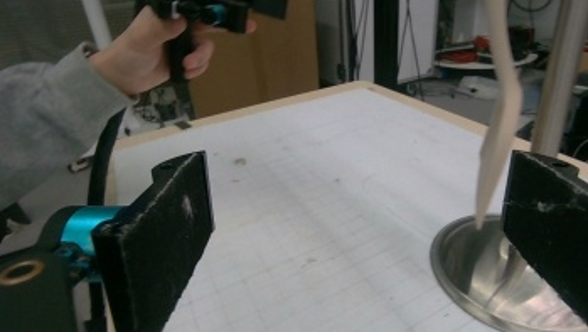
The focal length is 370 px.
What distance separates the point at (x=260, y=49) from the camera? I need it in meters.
About 2.072 meters.
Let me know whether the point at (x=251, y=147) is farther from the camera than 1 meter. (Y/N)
N.
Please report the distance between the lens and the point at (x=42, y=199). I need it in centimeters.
About 199.3 centimeters.
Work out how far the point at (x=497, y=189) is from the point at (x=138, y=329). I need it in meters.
About 0.432 meters.
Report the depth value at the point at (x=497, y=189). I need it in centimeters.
About 40.9 centimeters.
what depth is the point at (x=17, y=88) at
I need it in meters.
About 0.338 meters.
